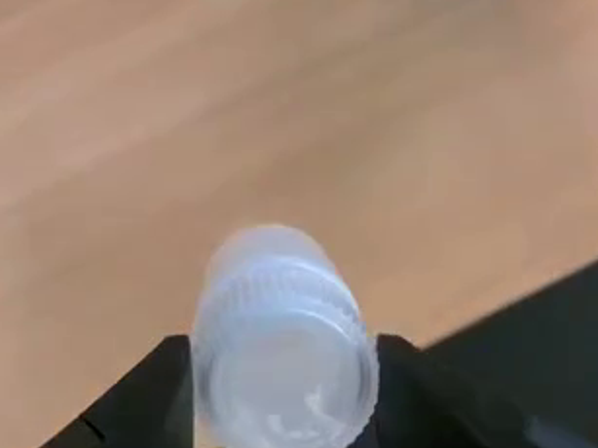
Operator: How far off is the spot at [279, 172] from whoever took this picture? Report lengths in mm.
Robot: Roughly 175 mm.
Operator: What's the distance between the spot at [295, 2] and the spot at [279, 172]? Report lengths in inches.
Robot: Estimated: 1.8 in.
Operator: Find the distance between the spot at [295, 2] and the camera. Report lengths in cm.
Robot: I'd estimate 17.3 cm.
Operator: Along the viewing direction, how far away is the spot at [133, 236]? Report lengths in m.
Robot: Looks like 0.170 m.
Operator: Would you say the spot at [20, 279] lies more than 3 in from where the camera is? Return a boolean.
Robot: True
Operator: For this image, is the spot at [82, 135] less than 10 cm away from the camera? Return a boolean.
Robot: False
